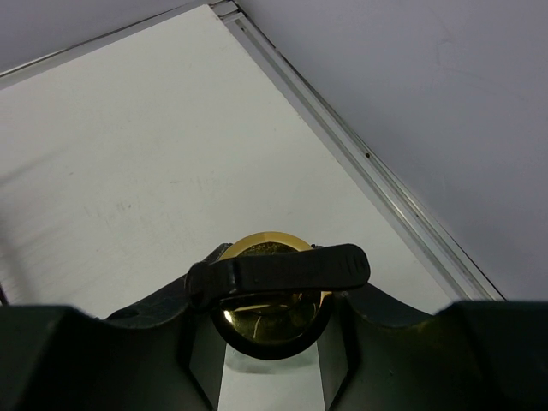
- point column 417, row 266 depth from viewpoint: 35.9 centimeters
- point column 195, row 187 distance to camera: 38.8 centimeters
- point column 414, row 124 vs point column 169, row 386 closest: point column 169, row 386
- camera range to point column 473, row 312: 3.3 centimeters
